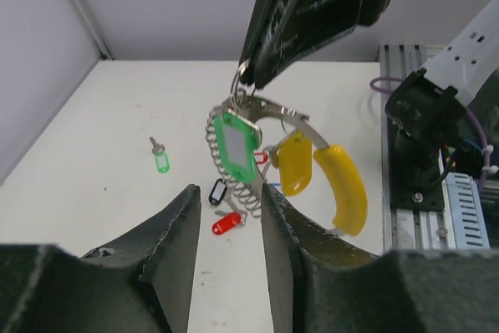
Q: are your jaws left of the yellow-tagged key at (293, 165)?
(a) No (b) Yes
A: b
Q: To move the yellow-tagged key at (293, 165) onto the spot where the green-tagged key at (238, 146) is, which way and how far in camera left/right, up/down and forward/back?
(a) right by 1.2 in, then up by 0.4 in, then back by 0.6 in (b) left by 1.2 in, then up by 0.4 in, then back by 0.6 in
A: b
